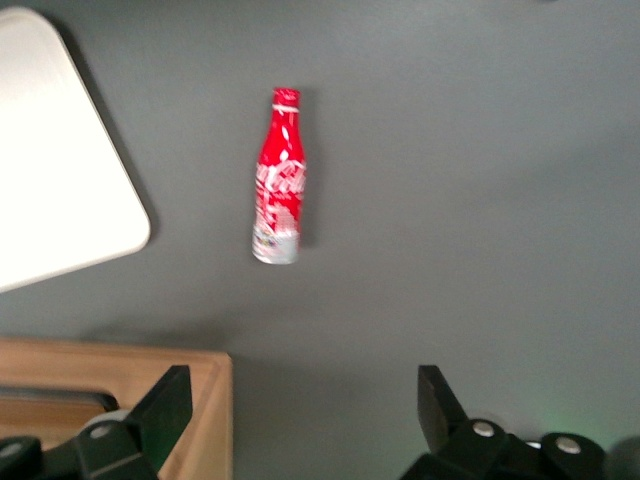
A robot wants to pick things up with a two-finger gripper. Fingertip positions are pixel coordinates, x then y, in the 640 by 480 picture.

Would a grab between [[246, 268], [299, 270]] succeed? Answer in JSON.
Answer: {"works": false, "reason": "misses"}

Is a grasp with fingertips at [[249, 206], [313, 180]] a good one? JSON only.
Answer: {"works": true}

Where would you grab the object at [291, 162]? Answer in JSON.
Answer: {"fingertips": [[249, 174], [313, 181]]}

